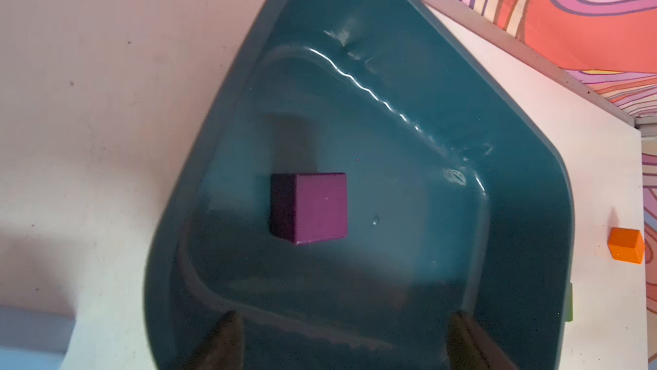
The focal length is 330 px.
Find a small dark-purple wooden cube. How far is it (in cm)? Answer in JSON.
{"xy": [316, 206], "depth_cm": 15.3}
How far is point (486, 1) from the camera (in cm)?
30.9
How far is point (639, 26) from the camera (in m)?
0.329
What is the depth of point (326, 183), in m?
0.157
